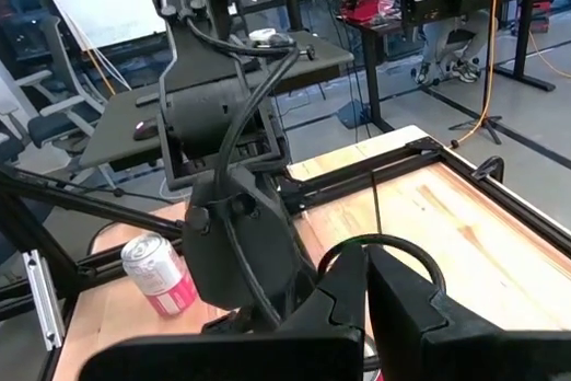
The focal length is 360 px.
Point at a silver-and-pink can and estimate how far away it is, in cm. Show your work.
Location: (155, 269)
Opposite edges: (133, 239), (186, 308)
Apparent size = sqrt((186 - 133)^2 + (308 - 239)^2) = 87 px
Physical size: about 12.8 cm
Depth = focal length * physical size / apparent size = 360 * 12.8 / 87 = 53.0 cm
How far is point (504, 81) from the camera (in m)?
3.281
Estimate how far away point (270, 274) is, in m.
0.215
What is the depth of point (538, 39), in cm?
397.9
